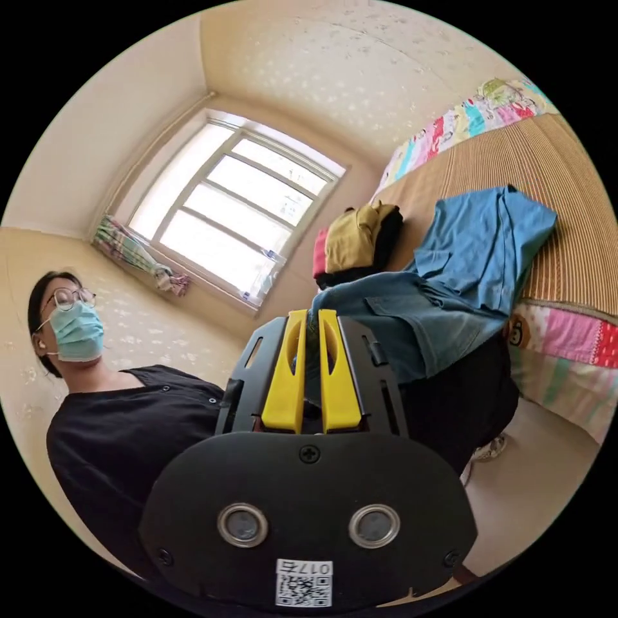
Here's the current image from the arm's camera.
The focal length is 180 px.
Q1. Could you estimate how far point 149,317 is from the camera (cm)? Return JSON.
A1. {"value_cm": 96.0}

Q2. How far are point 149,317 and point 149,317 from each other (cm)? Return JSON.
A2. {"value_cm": 1.0}

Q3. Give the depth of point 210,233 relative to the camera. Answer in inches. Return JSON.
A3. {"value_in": 63.7}

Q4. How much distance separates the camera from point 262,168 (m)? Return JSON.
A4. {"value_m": 1.628}

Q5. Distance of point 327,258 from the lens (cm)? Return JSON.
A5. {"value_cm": 74.0}

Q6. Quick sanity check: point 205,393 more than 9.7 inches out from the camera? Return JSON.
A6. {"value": true}

